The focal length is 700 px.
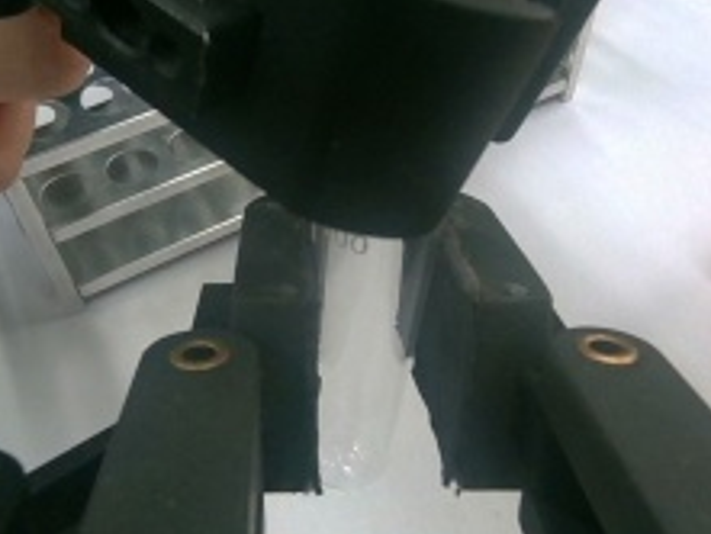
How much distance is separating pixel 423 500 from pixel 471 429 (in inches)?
5.33

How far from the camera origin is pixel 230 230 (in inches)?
10.58

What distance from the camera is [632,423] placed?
0.211ft

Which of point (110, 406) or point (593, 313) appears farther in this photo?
point (593, 313)

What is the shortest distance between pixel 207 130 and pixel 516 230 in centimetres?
22.8

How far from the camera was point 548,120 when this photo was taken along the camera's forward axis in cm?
32.3

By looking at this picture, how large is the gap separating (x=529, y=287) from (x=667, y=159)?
0.257 m

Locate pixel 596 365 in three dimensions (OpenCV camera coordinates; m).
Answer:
(0.024, 0.010, 0.073)

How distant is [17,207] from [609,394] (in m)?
0.193

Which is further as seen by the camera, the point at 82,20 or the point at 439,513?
the point at 439,513

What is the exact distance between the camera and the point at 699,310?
25.3cm

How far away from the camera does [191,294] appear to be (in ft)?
0.846

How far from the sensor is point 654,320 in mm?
250

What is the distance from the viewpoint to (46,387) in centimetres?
23.3

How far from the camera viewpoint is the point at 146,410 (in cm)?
6.4

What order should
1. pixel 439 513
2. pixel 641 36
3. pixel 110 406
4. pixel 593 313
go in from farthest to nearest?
pixel 641 36, pixel 593 313, pixel 110 406, pixel 439 513

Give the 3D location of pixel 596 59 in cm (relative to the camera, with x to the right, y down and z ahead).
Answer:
(11.9, -10.4, 35.4)

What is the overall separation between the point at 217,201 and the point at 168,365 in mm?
201

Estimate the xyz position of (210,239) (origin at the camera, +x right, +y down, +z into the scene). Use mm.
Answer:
(-56, -11, 266)

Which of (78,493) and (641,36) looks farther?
(641,36)

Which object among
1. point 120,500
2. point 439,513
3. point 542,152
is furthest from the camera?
point 542,152

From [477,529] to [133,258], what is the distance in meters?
0.149

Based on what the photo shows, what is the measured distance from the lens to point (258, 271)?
3.23 inches
